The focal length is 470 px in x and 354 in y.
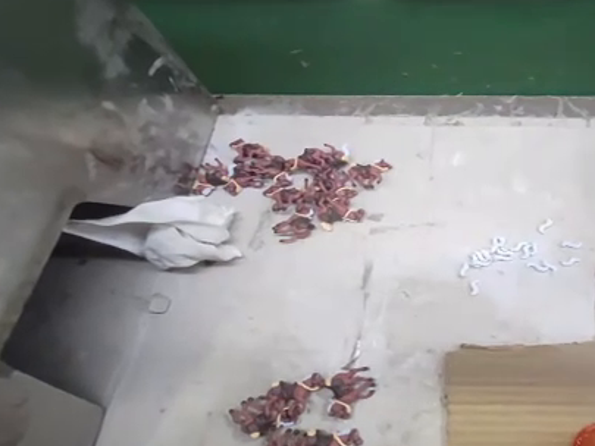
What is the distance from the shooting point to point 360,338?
26.7 cm

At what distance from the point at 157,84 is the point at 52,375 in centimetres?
23.7

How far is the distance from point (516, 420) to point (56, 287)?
30.2 cm

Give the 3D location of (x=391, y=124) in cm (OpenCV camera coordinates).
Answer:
(7.0, -9.5, 34.1)

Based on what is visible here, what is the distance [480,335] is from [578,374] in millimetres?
60

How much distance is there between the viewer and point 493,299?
254 mm

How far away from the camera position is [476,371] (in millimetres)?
231

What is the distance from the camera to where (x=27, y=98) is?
0.800 ft

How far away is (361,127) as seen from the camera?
34.6 centimetres

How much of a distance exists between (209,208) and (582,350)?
25.0 centimetres

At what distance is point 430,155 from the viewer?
0.319 meters

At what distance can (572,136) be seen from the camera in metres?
0.294

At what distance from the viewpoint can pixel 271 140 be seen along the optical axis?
0.361 metres

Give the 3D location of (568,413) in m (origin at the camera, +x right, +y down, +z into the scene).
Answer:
(0.139, 0.133, 0.207)

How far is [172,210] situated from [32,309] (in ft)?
0.434

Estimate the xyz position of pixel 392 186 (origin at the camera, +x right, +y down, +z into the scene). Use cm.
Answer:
(6.5, -3.3, 31.4)

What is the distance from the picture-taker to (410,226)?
29.5 cm
